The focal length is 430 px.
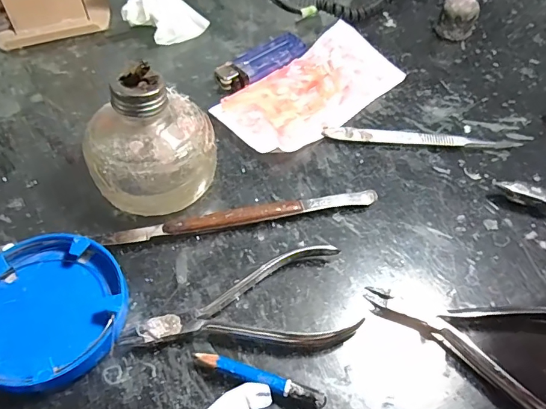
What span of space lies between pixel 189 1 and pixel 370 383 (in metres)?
0.36

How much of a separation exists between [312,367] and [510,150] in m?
0.21

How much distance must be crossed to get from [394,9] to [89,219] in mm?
331

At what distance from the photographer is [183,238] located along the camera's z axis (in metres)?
0.26

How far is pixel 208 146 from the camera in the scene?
25.2 cm

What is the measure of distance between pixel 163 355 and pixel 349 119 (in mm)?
204

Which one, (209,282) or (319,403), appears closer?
(319,403)

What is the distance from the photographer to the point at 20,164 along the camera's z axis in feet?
0.94

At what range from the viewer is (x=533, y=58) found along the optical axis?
1.206 ft

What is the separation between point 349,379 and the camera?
0.710 feet

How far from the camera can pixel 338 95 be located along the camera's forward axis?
330 mm

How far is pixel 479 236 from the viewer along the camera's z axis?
26.6cm

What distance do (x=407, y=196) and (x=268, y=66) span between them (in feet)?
0.49

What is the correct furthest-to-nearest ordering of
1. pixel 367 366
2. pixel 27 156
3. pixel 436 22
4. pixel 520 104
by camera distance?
pixel 436 22, pixel 520 104, pixel 27 156, pixel 367 366

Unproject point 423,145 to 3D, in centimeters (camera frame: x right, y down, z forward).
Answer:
(10.6, -4.2, 30.5)

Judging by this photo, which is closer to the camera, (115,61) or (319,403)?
(319,403)

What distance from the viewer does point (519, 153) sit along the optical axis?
0.998 feet

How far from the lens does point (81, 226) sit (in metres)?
0.26

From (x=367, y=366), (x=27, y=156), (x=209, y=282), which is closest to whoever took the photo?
(x=367, y=366)

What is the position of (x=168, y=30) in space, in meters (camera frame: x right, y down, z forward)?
(-0.087, -0.144, 0.360)

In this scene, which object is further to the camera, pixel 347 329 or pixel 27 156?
pixel 27 156

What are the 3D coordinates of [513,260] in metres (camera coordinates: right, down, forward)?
(0.143, 0.033, 0.256)

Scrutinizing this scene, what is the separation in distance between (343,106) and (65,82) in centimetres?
21.4
